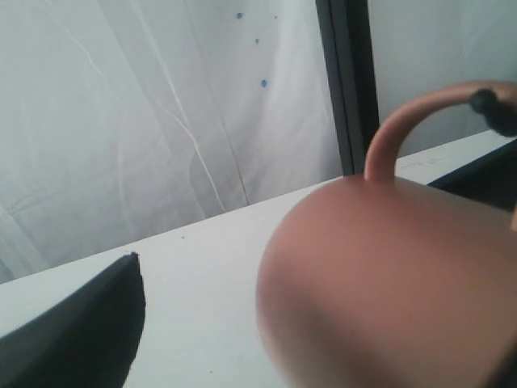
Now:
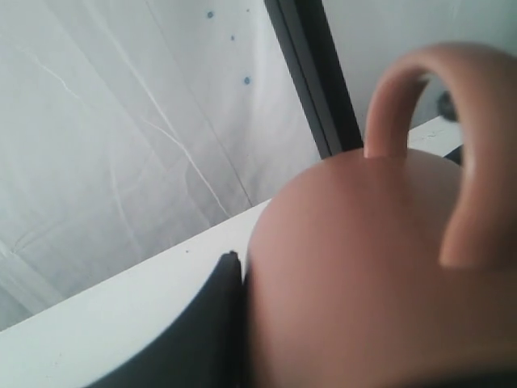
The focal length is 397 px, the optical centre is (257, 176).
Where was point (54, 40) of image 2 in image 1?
[87, 13]
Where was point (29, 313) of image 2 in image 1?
[12, 276]
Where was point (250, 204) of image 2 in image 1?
[247, 201]
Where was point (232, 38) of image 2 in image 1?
[256, 41]
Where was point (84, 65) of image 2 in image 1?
[112, 42]
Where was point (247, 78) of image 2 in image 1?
[264, 80]
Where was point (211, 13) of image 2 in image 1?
[240, 14]
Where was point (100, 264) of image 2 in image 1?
[91, 239]
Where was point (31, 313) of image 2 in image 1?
[14, 277]
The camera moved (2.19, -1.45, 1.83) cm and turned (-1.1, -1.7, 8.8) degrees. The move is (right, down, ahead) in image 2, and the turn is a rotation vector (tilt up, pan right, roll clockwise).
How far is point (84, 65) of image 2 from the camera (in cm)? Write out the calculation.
Match in image 1: (112, 42)
Lens distortion: small
Corrected for the turn = (112, 42) rotated by (1.1, 1.7, -8.8) degrees = (105, 58)
Shift in x = 105 - 84 = 21 px
Pixels from centre = 105 - 257 = -152 px
Depth = (focal length * move right - pixels from centre * move ahead) / shift = (397 * 2.19 - (-152) * 1.83) / 21 = (869.43 - (-278.16)) / 21 = 1147.59 / 21 = 54.6 cm
